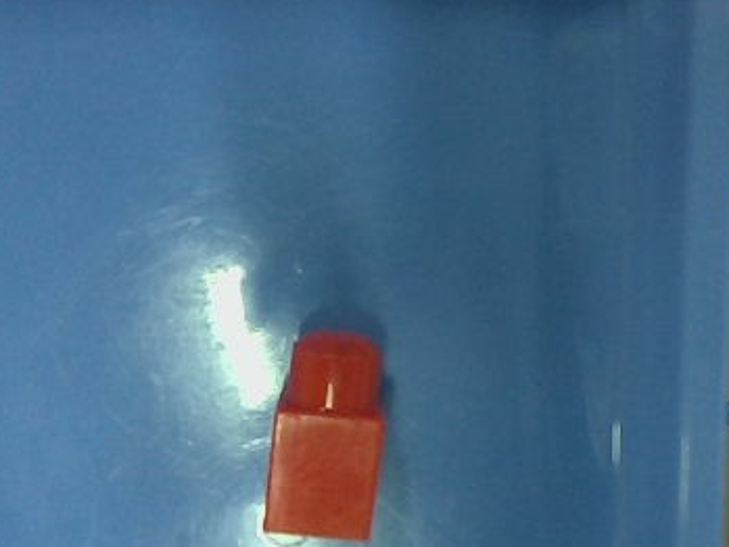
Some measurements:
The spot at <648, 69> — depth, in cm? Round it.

28cm

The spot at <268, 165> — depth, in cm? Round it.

29cm

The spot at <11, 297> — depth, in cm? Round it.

30cm

